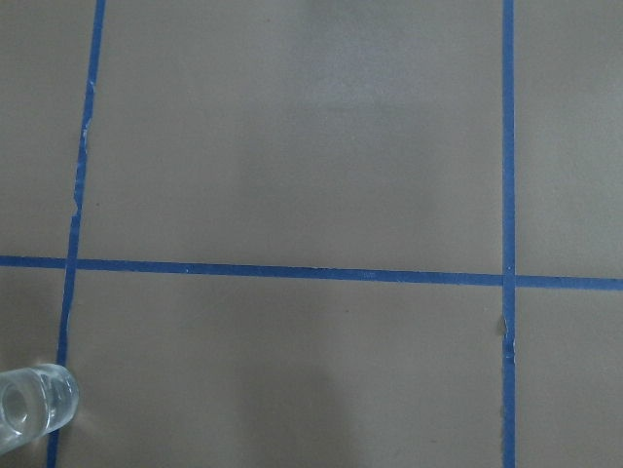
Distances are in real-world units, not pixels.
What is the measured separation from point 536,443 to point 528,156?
0.814 ft

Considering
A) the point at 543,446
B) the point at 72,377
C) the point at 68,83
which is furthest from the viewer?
the point at 68,83

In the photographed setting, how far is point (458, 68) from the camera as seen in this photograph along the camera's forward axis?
42.1 centimetres

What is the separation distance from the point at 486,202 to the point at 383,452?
0.780 ft

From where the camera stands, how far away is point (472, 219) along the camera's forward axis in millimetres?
404

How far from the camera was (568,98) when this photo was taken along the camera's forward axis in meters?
0.41

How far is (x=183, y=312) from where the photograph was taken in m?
0.41

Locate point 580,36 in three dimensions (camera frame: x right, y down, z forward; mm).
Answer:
(248, -181, 415)

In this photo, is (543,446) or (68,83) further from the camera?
(68,83)

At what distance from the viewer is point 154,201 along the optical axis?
429mm

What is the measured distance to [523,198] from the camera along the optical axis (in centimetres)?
40.3

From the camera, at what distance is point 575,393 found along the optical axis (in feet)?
1.25

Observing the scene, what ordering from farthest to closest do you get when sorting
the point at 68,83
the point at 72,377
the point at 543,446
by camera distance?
1. the point at 68,83
2. the point at 72,377
3. the point at 543,446

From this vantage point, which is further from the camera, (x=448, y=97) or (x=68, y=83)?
(x=68, y=83)

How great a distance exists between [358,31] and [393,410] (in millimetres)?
351

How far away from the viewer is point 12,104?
451 mm

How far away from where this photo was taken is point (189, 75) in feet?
1.45

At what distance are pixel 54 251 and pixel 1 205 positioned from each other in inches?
2.92

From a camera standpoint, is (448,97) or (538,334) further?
(448,97)

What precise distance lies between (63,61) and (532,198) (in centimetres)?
47.2

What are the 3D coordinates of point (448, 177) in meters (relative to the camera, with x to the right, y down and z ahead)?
(0.123, -0.050, 0.410)

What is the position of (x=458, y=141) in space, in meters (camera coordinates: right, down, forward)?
(0.133, -0.083, 0.413)

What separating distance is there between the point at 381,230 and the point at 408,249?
2.9 centimetres
